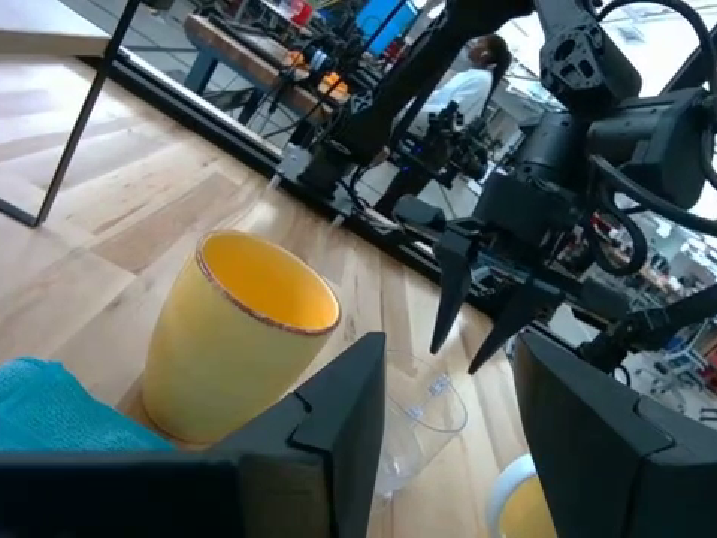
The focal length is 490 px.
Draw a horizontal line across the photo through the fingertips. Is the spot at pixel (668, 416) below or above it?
Below.
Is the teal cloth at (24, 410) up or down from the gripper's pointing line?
down
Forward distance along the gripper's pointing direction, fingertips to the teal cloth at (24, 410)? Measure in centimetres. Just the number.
9
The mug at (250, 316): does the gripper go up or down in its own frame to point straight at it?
down
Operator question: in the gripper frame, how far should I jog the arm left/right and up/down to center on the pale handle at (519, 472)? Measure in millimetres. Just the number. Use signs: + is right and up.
(+54, -160)
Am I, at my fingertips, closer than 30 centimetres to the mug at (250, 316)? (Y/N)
Y.
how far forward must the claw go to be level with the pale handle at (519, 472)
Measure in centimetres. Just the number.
14
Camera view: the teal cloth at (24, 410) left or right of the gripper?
left
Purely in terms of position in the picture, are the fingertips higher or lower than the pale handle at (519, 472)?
Higher.
